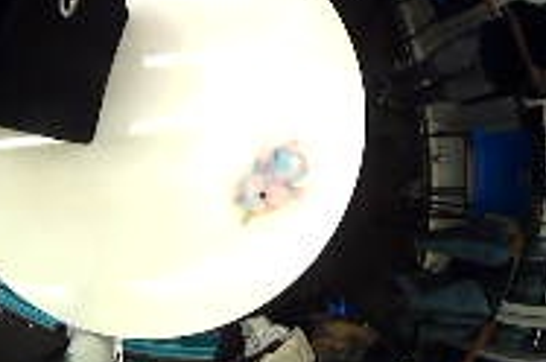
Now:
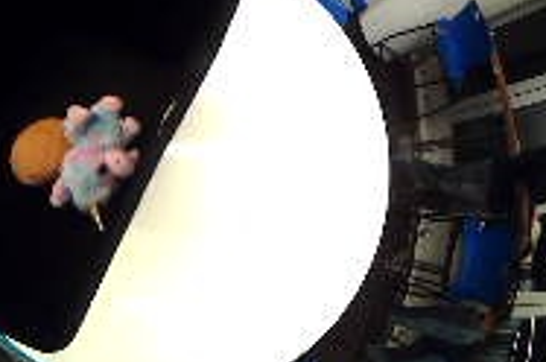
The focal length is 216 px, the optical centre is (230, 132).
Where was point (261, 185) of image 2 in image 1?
[213, 88]
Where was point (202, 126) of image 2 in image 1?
[149, 48]
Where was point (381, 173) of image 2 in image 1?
[350, 71]
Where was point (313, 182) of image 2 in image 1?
[270, 81]
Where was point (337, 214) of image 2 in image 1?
[305, 111]
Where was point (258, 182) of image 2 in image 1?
[210, 86]
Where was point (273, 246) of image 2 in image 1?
[238, 146]
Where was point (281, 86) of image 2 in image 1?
[219, 2]
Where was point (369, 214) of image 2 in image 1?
[345, 112]
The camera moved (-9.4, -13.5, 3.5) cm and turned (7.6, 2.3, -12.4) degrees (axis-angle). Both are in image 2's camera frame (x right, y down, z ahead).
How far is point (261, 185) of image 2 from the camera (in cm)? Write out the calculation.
In image 1: (213, 88)
Lens distortion: small
Without the rotation = (213, 88) rotated by (-7.6, -2.3, 12.4) degrees = (211, 113)
Shift in y = 113 - 185 = -72 px
Pixels from centre = 113 - 132 = -19 px
Depth = (focal length * move down - pixels from centre * move ahead) / shift = (216 * (-13.5) - (-19) * 3.5) / (-72) = (-2916 - (-66.5)) / (-72) = -2849.5 / (-72) = 39.6 cm
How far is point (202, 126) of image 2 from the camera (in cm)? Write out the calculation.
In image 1: (149, 48)
Lens distortion: too large to triangulate
Estimated depth ≈ 37.5 cm
